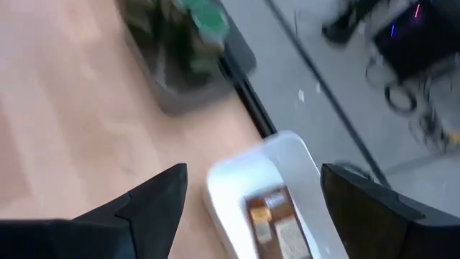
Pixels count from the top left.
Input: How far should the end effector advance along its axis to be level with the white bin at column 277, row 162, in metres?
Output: 0.221m
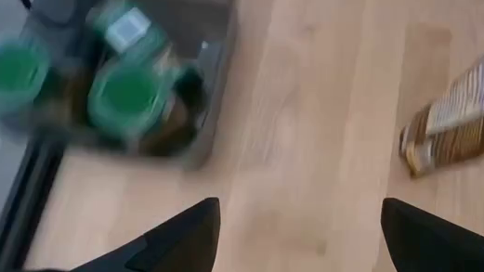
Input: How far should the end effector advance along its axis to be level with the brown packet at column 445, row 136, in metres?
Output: 0.111m
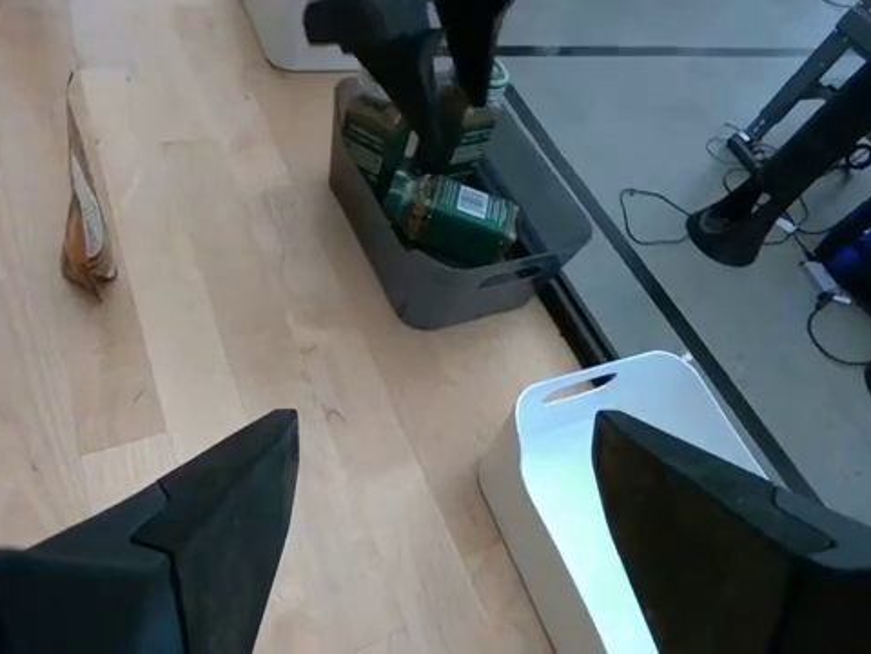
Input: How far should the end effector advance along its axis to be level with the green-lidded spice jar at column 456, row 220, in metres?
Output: 0.349m
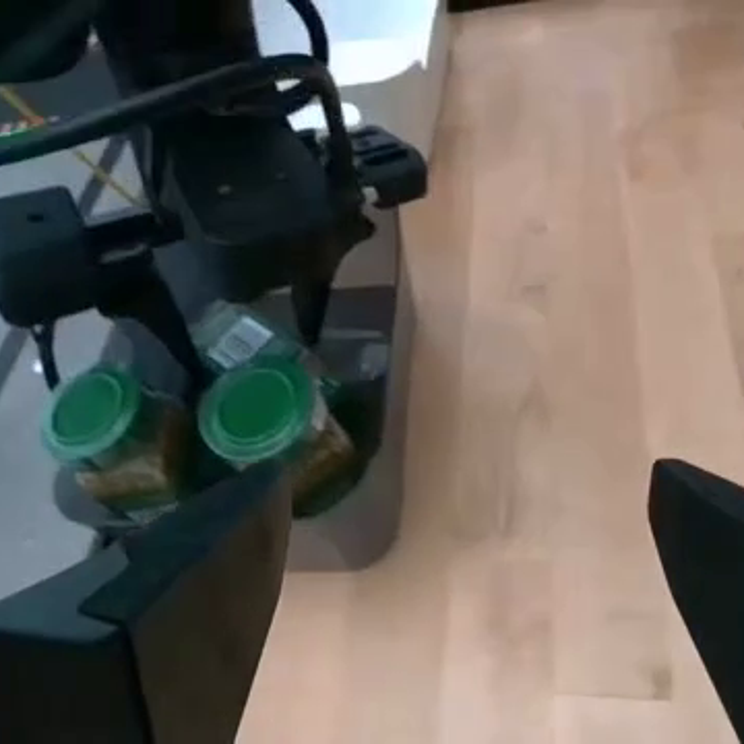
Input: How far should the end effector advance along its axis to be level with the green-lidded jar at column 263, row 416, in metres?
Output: 0.126m
